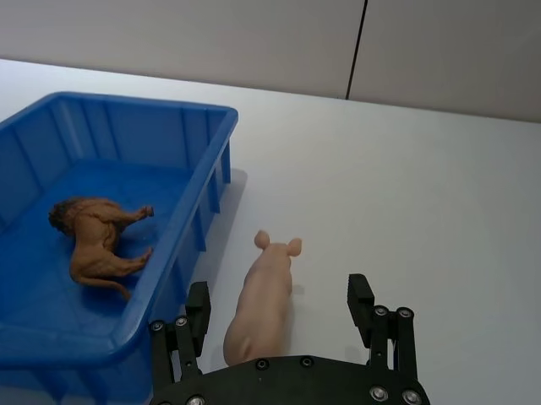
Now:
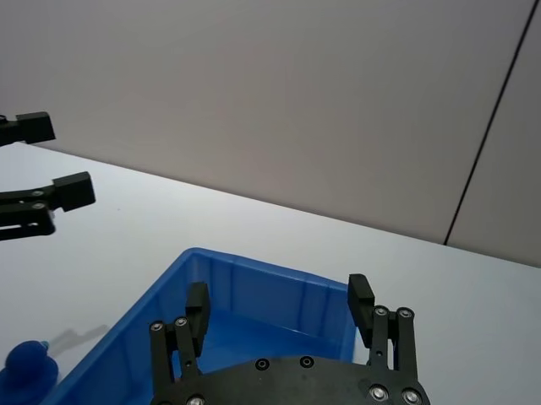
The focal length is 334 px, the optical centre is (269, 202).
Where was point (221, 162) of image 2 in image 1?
[108, 36]
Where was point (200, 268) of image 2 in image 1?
[72, 112]
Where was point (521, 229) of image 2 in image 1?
[411, 72]
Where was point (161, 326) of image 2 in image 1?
on the gripper
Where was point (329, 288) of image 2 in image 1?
[207, 110]
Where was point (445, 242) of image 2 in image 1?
[346, 96]
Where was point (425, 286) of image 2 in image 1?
[321, 128]
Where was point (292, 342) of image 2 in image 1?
[181, 177]
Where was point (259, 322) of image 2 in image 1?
[149, 166]
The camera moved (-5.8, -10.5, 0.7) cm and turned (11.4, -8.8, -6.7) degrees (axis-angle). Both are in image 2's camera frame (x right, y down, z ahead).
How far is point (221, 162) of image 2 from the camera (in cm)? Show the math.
Same point in image 1: (108, 36)
Lens distortion: small
Without the rotation = (108, 36) rotated by (-11.4, 8.8, 6.7) degrees = (190, 106)
Shift in y = 106 − 162 = -56 px
Pixels from centre = 106 − 202 = -96 px
Depth = (focal length × move down − pixels from centre × move ahead) ÷ shift = (334 × (-10.5) − (-96) × 0.7) ÷ (-56) = (-3507 − (-67.2)) ÷ (-56) = -3439.8 ÷ (-56) = 61.4 cm
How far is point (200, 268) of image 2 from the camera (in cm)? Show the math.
Same point in image 1: (72, 112)
Lens distortion: small
Without the rotation = (72, 112) rotated by (-11.4, 8.8, 6.7) degrees = (148, 167)
Shift in y = 167 − 268 = -101 px
Pixels from centre = 167 − 202 = -35 px
Depth = (focal length × move down − pixels from centre × move ahead) ÷ shift = (334 × (-10.5) − (-35) × 0.7) ÷ (-101) = (-3507 − (-24.5)) ÷ (-101) = -3482.5 ÷ (-101) = 34.5 cm
